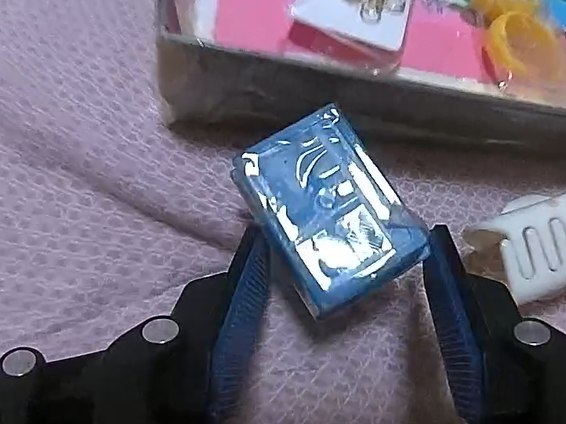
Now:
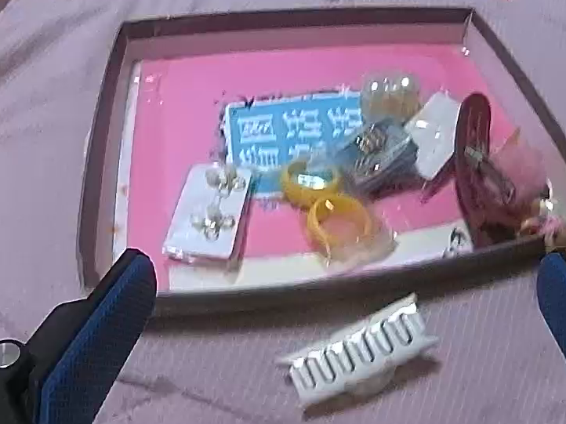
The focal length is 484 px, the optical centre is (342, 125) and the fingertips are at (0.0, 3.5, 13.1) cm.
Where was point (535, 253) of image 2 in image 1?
out of view
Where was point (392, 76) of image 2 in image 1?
out of view
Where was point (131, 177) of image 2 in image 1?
out of view
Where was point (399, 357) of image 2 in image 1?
out of view
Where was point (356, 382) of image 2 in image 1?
out of view
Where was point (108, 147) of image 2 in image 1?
out of view
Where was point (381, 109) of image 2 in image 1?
out of view
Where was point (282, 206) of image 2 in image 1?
[450, 13]
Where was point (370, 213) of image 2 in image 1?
[565, 52]
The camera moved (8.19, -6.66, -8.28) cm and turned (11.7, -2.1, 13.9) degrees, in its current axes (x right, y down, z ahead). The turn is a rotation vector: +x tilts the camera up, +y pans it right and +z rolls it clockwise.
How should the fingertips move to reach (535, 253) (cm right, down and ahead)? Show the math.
In image 1: out of view, so can't triangulate
Estimated depth: about 26.8 cm
Right of the camera: about 11.7 cm
Down from the camera: about 7.7 cm
Offset = (right, down, depth) - fingertips = (11.7, 7.7, 26.8) - (0.0, 3.5, 13.1) = (11.7, 4.2, 13.7) cm
Between the fingers? no
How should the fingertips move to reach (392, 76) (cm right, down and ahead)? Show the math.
In image 1: out of view, so can't triangulate
Estimated depth: about 33.4 cm
Right of the camera = (x - centre x) * depth / focal length = (392 - 342) * 33.4 / 484 = 3.5 cm
Down from the camera = (y - centre y) * depth / focal length = (76 - 125) * 33.4 / 484 = -3.4 cm
Offset = (right, down, depth) - fingertips = (3.5, -3.4, 33.4) - (0.0, 3.5, 13.1) = (3.5, -6.9, 20.3) cm
Between the fingers? no
